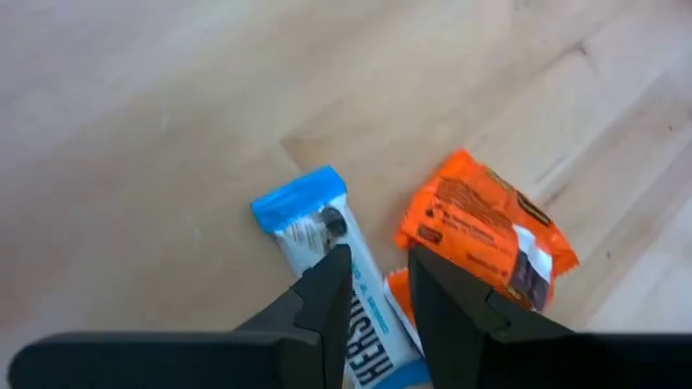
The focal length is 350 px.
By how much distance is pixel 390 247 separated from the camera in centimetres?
14.1

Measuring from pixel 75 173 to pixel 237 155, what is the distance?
4.9 cm

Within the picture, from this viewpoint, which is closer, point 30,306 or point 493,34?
point 30,306

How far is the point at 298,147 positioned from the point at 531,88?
0.116 m

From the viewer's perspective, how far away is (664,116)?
0.195m

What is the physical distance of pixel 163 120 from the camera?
0.381ft

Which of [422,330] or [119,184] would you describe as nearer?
[422,330]

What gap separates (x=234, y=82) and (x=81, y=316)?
3.57 inches

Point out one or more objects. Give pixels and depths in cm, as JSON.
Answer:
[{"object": "orange candy", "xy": [484, 227], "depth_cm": 13.8}, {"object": "blue-and-white bar", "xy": [367, 290], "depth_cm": 13.0}]

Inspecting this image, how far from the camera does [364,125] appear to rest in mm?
138

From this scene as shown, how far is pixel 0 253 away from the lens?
0.103 metres

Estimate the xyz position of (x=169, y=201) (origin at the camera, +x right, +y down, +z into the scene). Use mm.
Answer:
(-60, 1, 117)

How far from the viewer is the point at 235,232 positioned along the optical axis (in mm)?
124

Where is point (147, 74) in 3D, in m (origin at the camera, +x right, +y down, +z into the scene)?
(-0.067, -0.041, 0.115)

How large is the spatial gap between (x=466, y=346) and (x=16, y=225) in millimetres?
129

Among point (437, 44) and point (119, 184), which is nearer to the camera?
point (119, 184)

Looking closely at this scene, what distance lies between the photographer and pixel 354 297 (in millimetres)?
128

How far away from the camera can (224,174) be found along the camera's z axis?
0.401ft
